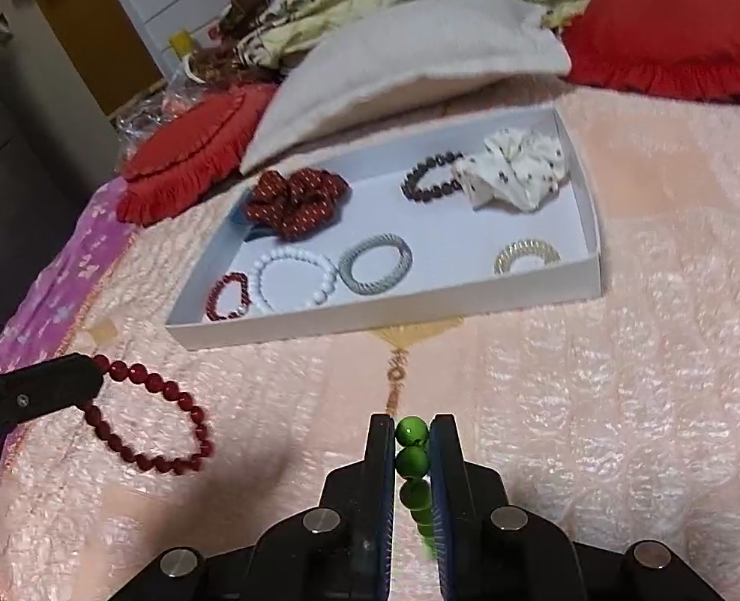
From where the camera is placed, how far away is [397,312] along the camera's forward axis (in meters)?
0.29

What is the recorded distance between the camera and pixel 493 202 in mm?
350

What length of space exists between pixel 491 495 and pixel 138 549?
0.929 ft

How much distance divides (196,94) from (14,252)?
94.3 centimetres

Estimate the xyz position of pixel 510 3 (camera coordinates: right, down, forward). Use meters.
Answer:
(0.200, -0.442, 0.557)

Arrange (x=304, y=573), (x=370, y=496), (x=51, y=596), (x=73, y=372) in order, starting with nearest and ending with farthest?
(x=304, y=573) < (x=370, y=496) < (x=73, y=372) < (x=51, y=596)

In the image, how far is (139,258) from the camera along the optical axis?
586 mm

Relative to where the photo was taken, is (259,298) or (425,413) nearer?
(425,413)

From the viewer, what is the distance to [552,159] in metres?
0.32

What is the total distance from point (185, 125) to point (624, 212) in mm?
651

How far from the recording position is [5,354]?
64.3 centimetres

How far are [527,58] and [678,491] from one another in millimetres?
414

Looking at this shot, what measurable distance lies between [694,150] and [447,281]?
242mm

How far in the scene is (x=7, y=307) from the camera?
123.4cm

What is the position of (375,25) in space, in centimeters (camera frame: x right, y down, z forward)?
(0.1, -35.3, 51.7)

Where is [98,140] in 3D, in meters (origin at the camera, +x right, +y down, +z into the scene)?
(-1.085, -0.635, 1.530)

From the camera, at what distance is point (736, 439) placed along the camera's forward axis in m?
0.16

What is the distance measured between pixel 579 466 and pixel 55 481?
43.2 centimetres

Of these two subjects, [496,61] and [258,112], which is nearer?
[496,61]

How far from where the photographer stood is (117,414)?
366mm

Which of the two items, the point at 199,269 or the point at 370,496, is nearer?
the point at 370,496

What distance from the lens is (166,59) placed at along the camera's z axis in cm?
124.2

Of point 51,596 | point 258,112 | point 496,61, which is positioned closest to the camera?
point 51,596
